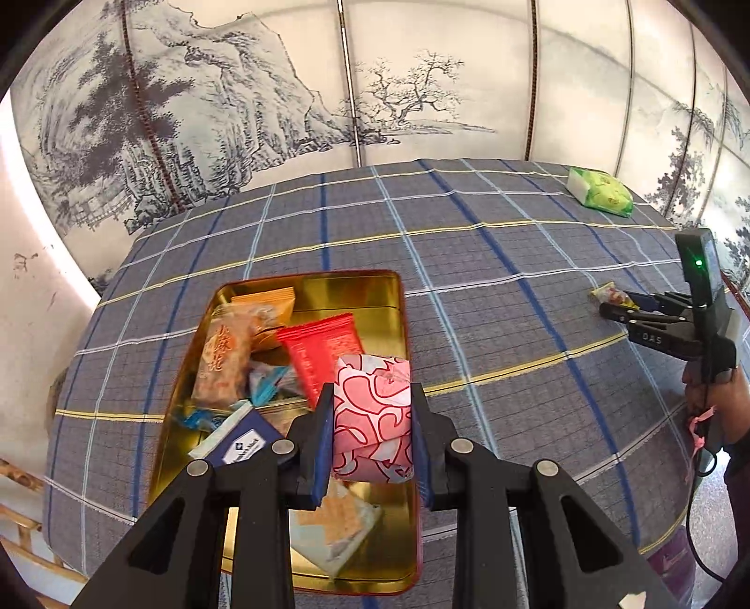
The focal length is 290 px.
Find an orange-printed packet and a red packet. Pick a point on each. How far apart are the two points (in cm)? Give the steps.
Orange-printed packet: pixel (225, 361), depth ~ 19.9 cm
Red packet: pixel (324, 352), depth ~ 20.2 cm
Gap in the image plane ~ 7.8 cm
Depth gap = 20.2 - 19.9 = 0.3 cm
Distance = sqrt(gap in the image plane**2 + depth gap**2) = sqrt(7.8**2 + 0.3**2) = 7.8 cm
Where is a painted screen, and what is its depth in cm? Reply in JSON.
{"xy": [281, 94], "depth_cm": 48.6}
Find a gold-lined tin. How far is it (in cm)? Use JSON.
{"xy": [399, 300], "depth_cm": 22.8}
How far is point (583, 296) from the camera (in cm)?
27.3
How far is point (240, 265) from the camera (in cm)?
35.5
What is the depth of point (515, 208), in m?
0.404
